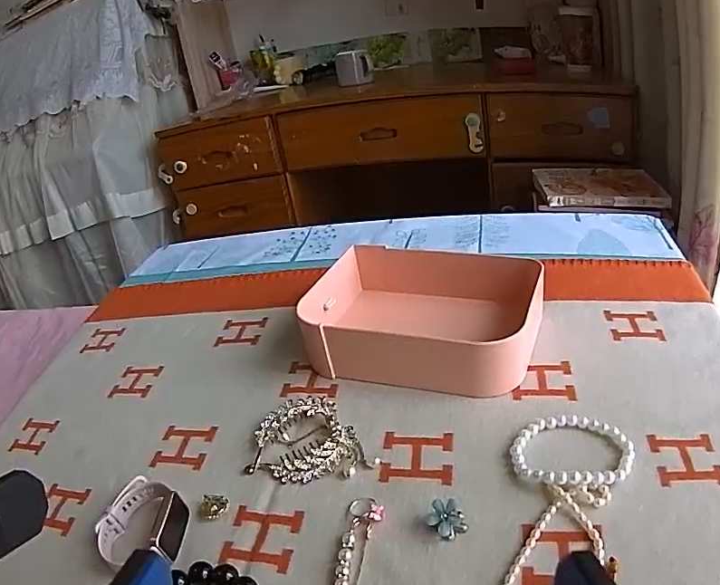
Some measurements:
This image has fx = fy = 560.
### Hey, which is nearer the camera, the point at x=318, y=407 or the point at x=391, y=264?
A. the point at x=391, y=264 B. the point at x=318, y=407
B.

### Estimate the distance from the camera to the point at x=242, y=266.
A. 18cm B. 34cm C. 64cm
C.

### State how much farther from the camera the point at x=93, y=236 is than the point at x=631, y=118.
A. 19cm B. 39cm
B.

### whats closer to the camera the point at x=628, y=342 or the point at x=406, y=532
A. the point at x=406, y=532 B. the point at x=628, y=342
A.

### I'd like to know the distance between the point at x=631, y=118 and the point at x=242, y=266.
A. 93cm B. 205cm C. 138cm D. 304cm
A.

